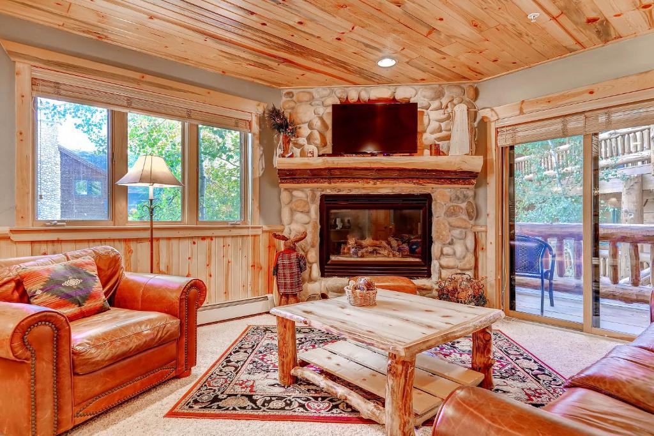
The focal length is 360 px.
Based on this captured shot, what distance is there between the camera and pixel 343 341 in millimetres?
2492

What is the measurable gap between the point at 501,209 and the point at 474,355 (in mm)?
2078

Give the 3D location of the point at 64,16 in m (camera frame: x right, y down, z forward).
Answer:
(-1.89, -1.45, 2.61)

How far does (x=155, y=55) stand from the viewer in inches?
128

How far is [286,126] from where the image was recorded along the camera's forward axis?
12.5ft

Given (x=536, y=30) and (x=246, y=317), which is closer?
(x=536, y=30)

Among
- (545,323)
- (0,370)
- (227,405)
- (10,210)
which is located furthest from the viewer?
(545,323)

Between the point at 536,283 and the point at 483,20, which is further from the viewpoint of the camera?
the point at 536,283

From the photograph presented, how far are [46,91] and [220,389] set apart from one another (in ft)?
8.38

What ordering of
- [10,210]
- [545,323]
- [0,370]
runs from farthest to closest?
[545,323]
[10,210]
[0,370]

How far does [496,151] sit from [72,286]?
148 inches

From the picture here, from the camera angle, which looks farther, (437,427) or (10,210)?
(10,210)

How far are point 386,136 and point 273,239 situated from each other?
166 cm

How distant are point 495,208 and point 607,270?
1058mm

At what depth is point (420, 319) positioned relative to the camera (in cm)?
188

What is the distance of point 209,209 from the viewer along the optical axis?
363 cm

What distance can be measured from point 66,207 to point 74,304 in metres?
1.22

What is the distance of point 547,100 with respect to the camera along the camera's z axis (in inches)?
131

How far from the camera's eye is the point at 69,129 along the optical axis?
9.49 ft

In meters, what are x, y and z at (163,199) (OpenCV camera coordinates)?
(-1.52, -0.17, 3.37)

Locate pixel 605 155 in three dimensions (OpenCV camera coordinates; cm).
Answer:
(241, -54, 312)

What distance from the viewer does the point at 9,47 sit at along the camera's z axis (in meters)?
2.58

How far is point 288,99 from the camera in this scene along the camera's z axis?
4043 mm
